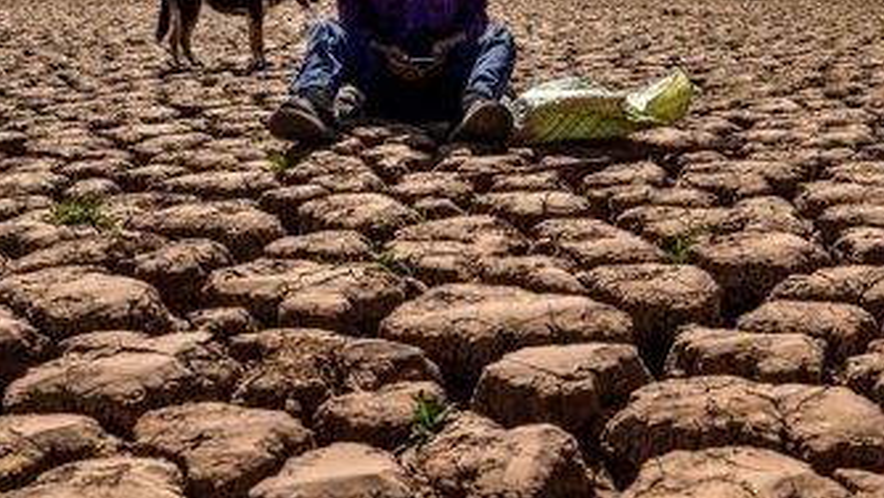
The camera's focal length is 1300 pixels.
<question>how far apart the man's blue jeans at (395,94) and pixel (382,25)
Roughly is fine.</question>
<answer>distance from the man's blue jeans at (395,94) to pixel (382,25) is roughly 24 cm</answer>
<question>From this vantage point, how far off is the man's blue jeans at (395,94)? Roughly is fine.</question>
<answer>The camera is separated from the man's blue jeans at (395,94) by 429 cm.</answer>
<question>What distance separates pixel (543,117) from the camera? Roughly is fine.</question>
<answer>The z-distance from the camera to pixel (543,117) is 380 cm.</answer>
